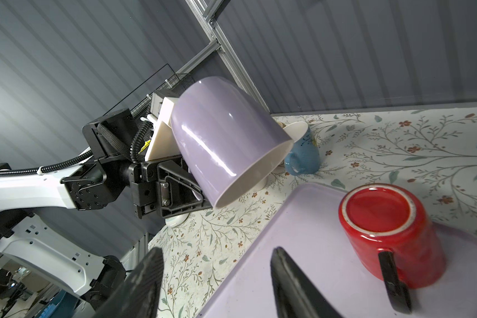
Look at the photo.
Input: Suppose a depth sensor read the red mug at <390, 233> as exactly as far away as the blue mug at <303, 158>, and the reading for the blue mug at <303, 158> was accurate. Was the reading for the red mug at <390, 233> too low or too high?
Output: Too high.
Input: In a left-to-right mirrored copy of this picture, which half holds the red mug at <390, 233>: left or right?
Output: Left.
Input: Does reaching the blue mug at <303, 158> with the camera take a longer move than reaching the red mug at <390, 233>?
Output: Yes.
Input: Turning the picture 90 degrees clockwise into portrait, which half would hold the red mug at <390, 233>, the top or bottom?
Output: Bottom.
